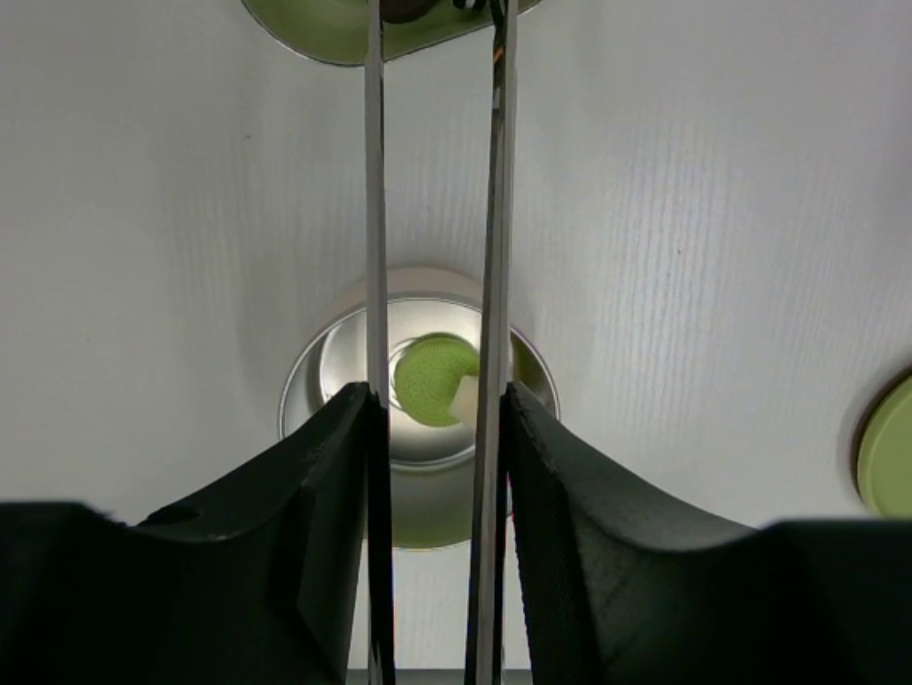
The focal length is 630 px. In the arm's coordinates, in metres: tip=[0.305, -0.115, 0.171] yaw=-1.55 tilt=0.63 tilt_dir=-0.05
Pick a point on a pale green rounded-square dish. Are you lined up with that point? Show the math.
Pale green rounded-square dish: pixel (314, 13)
Spot straight below the gripper: (422, 285)
Error right in the picture ≈ -0.045 m
Error up in the picture ≈ 0.115 m
Picture right, in the arm's axes = (cos(yaw), sin(yaw)) = (cos(-1.55), sin(-1.55)) = (0.021, -1.000)
Picture up, in the arm's axes = (-sin(yaw), cos(yaw)) = (1.000, 0.021)
Move = error right × picture right + error up × picture up = -0.045 × (0.021, -1.000) + 0.115 × (1.000, 0.021) = (0.114, 0.047) m
Goal = tip + move = (0.305, -0.115) + (0.114, 0.047) = (0.419, -0.068) m
Length of the move = √(0.114² + 0.047²) = 0.123 m
Lined up (within 0.02 m)? 0.123 ≥ 0.02, so no
